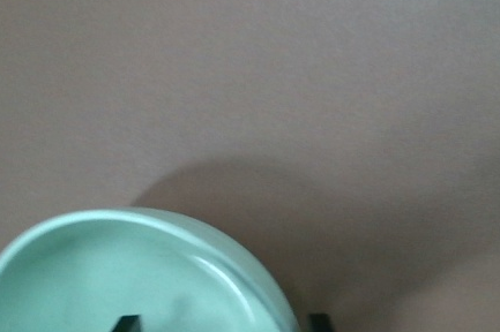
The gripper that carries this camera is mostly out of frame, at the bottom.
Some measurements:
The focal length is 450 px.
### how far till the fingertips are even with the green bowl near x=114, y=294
2.7 cm.

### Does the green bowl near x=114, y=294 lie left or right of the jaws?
Left.

